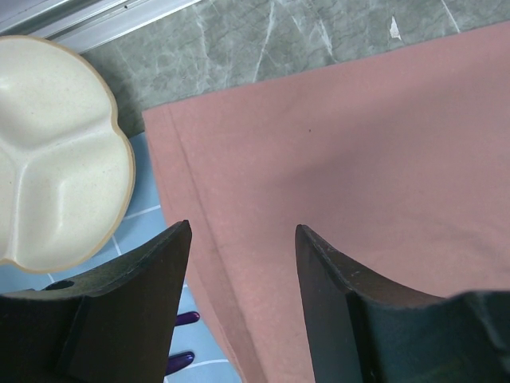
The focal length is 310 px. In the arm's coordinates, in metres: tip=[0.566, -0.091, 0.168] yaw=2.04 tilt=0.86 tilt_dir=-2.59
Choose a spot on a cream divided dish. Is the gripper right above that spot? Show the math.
Cream divided dish: at (68, 159)
Going straight down, the gripper lands at: (263, 208)
Error right in the picture ≈ -0.180 m
Error up in the picture ≈ 0.044 m
Picture right, in the arm's axes = (cos(yaw), sin(yaw)) = (cos(2.04), sin(2.04)) = (-0.452, 0.892)
Picture up, in the arm's axes = (-sin(yaw), cos(yaw)) = (-0.892, -0.452)
Move = error right × picture right + error up × picture up = -0.180 × (-0.452, 0.892) + 0.044 × (-0.892, -0.452) = (0.042, -0.180) m
Goal = tip + move = (0.566, -0.091) + (0.042, -0.180) = (0.608, -0.271) m
Distance to move = √(0.042² + (-0.180)²) = 0.185 m
Lined up (within 0.02 m)? 0.185 ≥ 0.02, so no
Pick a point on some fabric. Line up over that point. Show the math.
Fabric: at (381, 152)
Going straight down, the gripper lands at: (263, 208)
Error right in the picture ≈ 0.107 m
Error up in the picture ≈ 0.054 m
Picture right, in the arm's axes = (cos(yaw), sin(yaw)) = (cos(2.04), sin(2.04)) = (-0.452, 0.892)
Picture up, in the arm's axes = (-sin(yaw), cos(yaw)) = (-0.892, -0.452)
Move = error right × picture right + error up × picture up = 0.107 × (-0.452, 0.892) + 0.054 × (-0.892, -0.452) = (-0.097, 0.071) m
Goal = tip + move = (0.566, -0.091) + (-0.097, 0.071) = (0.469, -0.020) m
Distance to move = √((-0.097)² + 0.071²) = 0.120 m
Already lined up (within 0.02 m)? 0.120 ≥ 0.02, so no
